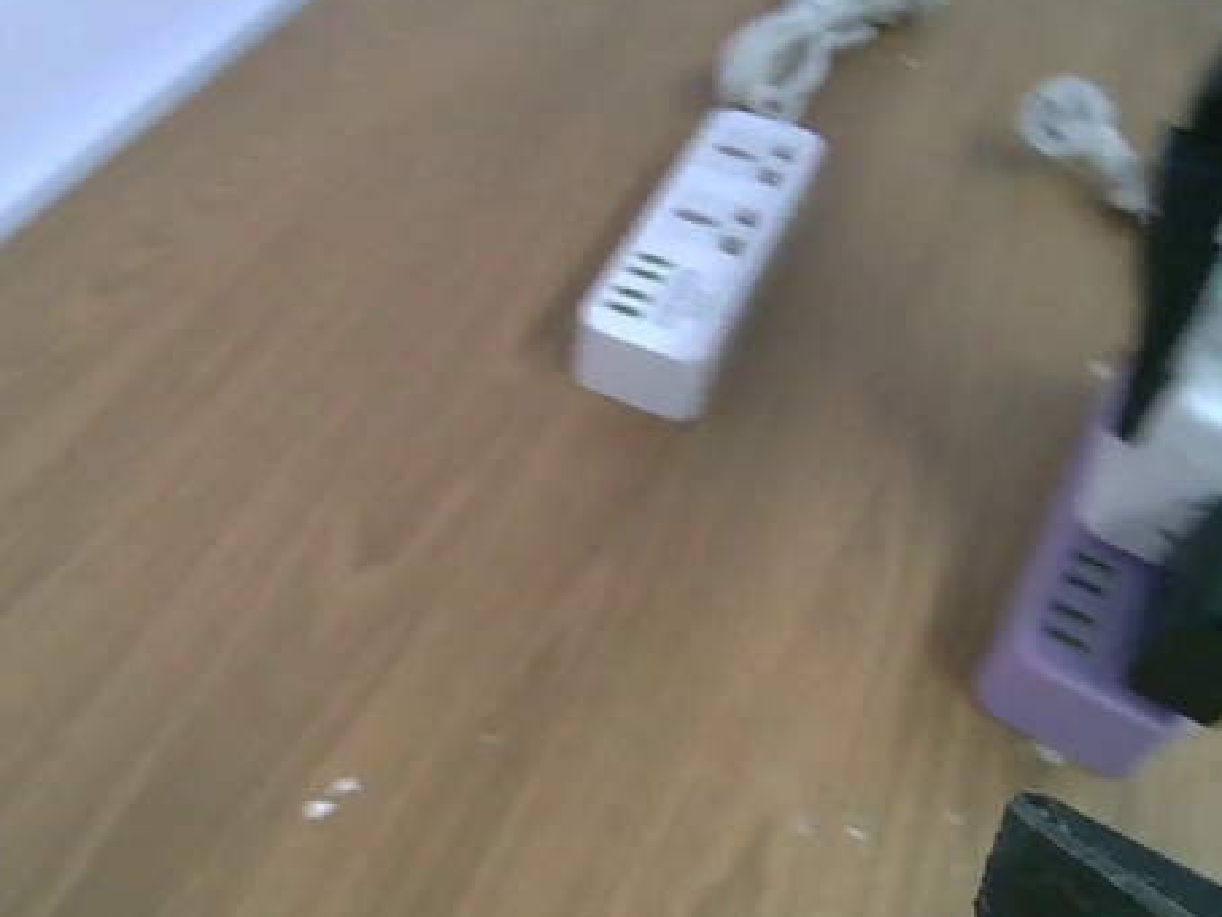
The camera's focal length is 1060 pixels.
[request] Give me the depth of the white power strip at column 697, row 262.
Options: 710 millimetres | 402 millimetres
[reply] 402 millimetres
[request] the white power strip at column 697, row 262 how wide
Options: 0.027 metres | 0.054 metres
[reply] 0.054 metres
